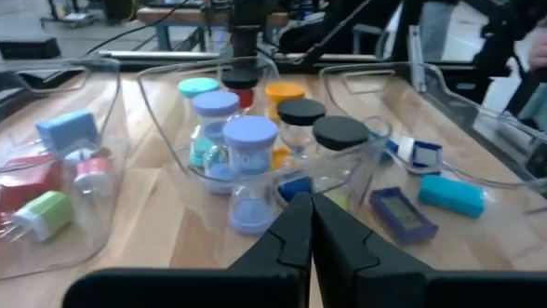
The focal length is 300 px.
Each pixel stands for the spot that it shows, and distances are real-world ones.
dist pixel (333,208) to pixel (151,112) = 48.5 centimetres
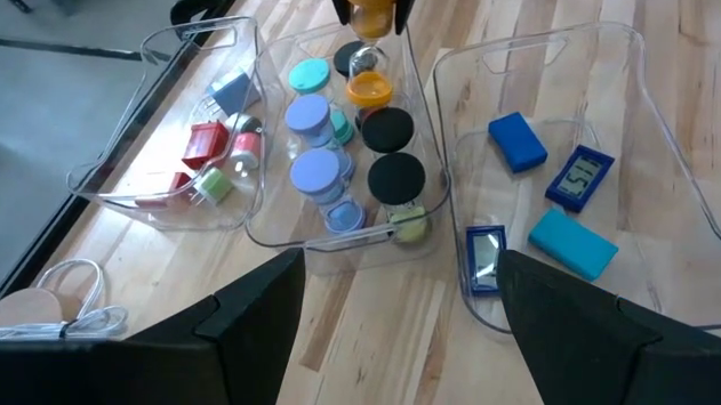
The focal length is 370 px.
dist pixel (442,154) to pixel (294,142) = 19.2 centimetres
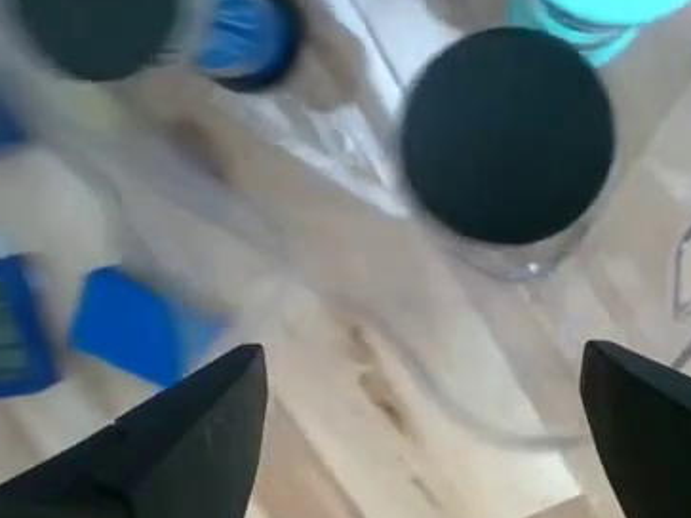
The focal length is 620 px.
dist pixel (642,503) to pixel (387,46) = 18.6 centimetres
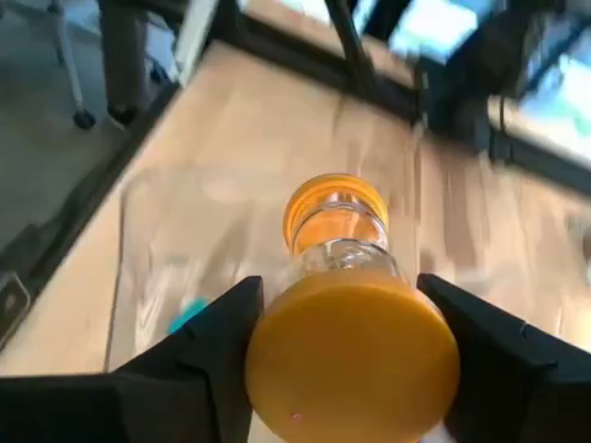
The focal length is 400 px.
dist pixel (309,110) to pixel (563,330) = 40.4 centimetres
